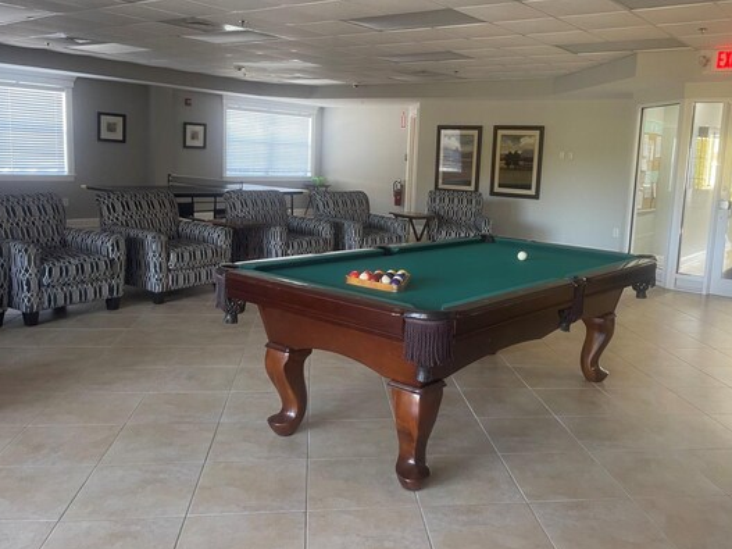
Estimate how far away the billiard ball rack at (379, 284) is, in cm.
277.3
